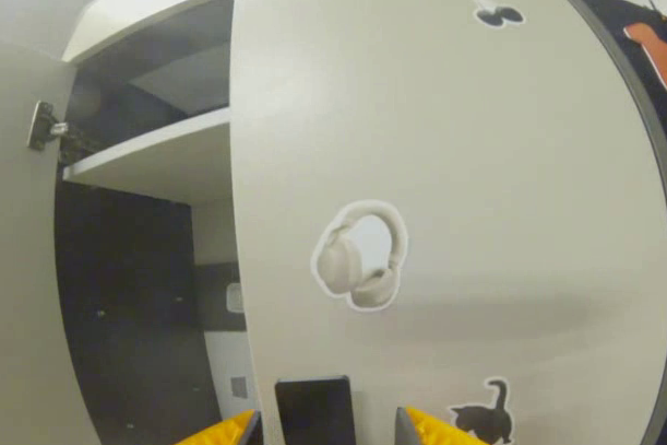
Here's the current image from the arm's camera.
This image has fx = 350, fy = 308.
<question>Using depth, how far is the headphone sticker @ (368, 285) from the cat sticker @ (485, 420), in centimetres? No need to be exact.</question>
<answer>11</answer>
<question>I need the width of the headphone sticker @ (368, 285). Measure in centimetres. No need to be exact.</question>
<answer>4</answer>
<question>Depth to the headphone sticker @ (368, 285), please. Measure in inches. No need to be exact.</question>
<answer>7</answer>
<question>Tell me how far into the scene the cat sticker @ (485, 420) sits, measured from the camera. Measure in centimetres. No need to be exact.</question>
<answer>16</answer>
